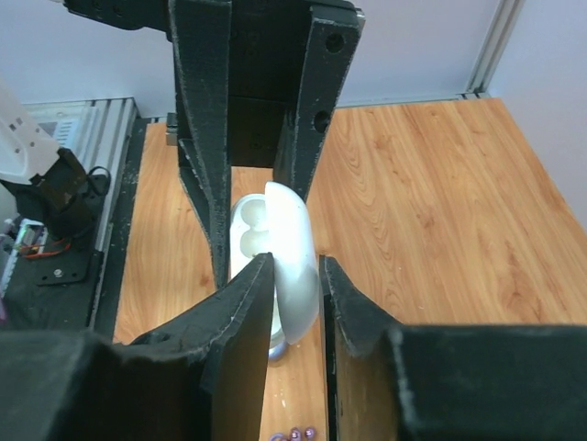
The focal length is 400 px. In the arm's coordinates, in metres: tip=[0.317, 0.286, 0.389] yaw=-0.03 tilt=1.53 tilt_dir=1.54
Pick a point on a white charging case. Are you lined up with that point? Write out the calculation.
White charging case: at (271, 218)
Going straight down, the gripper lands at: (295, 265)
Error right in the image ~ -0.009 m
Error up in the image ~ 0.010 m
Image right, in the arm's axes = (cos(yaw), sin(yaw)) = (cos(-0.03), sin(-0.03)) = (1.000, -0.030)
Image up, in the arm's axes = (-sin(yaw), cos(yaw)) = (0.030, 1.000)
Move = error right * image right + error up * image up = -0.009 * (1.000, -0.030) + 0.010 * (0.030, 1.000) = (-0.009, 0.010) m
New position = tip + move = (0.317, 0.286) + (-0.009, 0.010) = (0.308, 0.296) m
Distance to move = sqrt((-0.009)**2 + 0.010**2) = 0.013 m
Lined up (within 0.02 m)? 0.013 < 0.02, so yes
